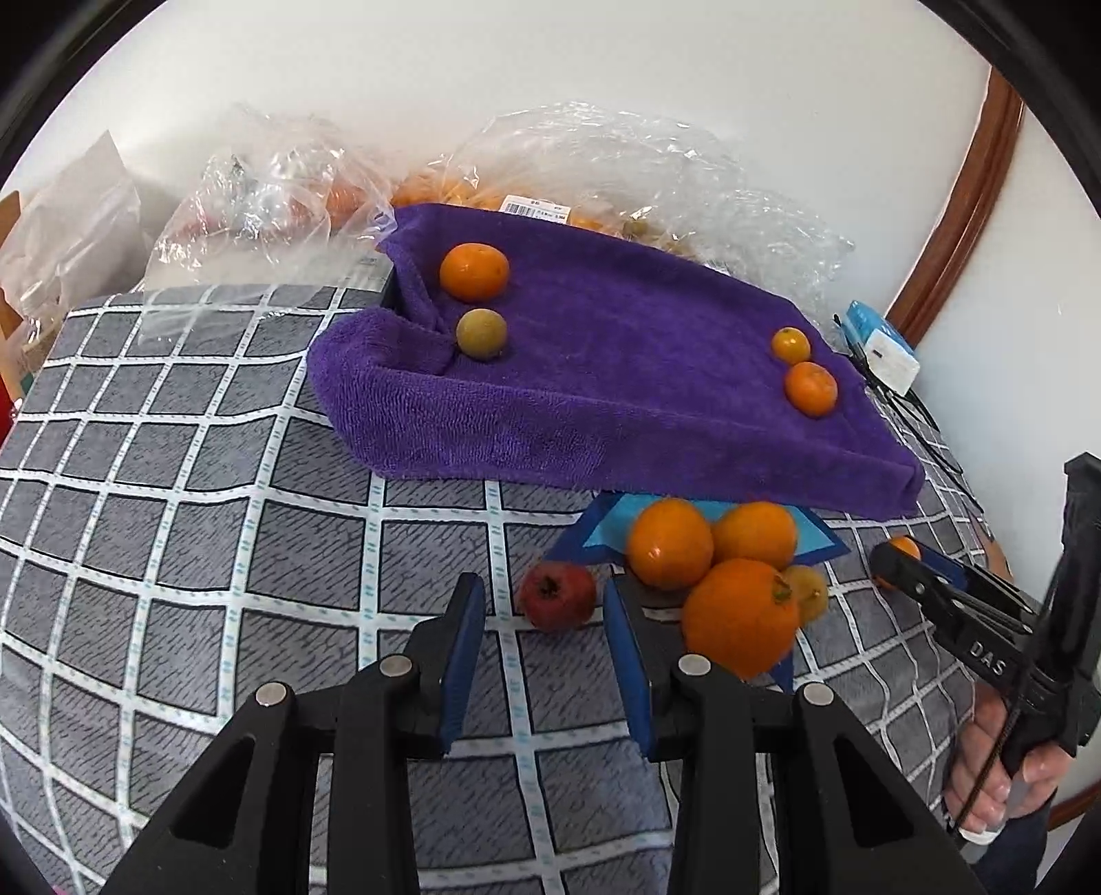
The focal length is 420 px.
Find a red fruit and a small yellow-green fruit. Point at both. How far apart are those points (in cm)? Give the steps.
Red fruit: at (556, 597), depth ≈ 11.7 cm
Small yellow-green fruit: at (483, 330), depth ≈ 18.1 cm
Difference across the image ≈ 10.5 cm
Depth difference = 18.1 - 11.7 = 6.4 cm
Straight-line distance = √(difference across the image² + depth difference²) = √(10.5² + 6.4²) = 12.3 cm
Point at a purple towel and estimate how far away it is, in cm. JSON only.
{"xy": [636, 374], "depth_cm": 22.0}
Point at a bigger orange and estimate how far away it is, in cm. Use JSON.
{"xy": [740, 617], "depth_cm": 11.4}
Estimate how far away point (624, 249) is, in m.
0.284
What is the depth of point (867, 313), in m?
0.425
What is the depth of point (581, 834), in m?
0.086
